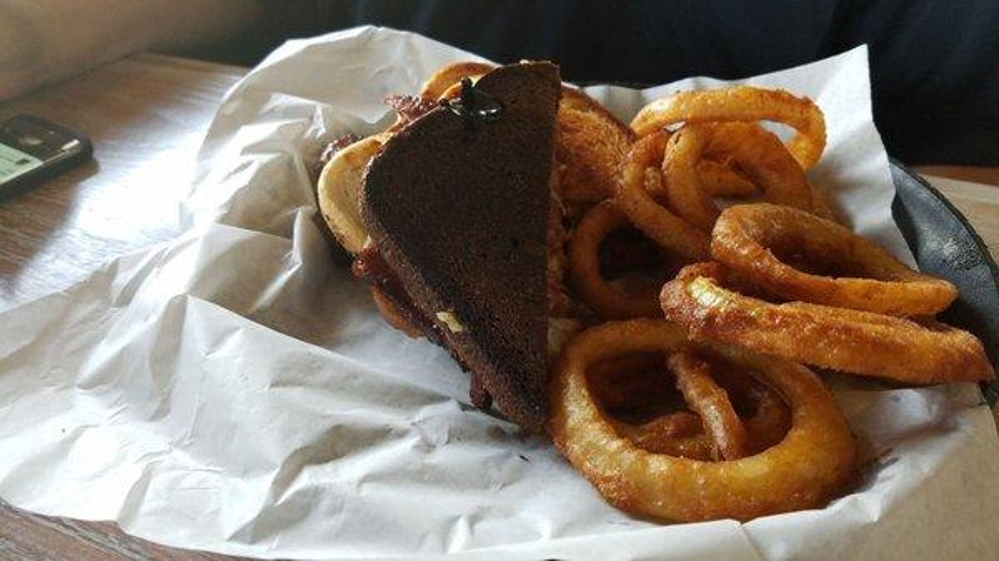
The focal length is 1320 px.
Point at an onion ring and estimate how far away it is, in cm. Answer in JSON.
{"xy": [823, 333], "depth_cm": 40.3}
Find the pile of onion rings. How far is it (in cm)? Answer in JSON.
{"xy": [733, 320], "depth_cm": 41.0}
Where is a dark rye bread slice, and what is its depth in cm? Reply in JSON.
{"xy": [478, 230], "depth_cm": 46.4}
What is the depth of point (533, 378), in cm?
44.1
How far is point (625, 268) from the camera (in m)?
0.522
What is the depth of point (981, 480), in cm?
39.6
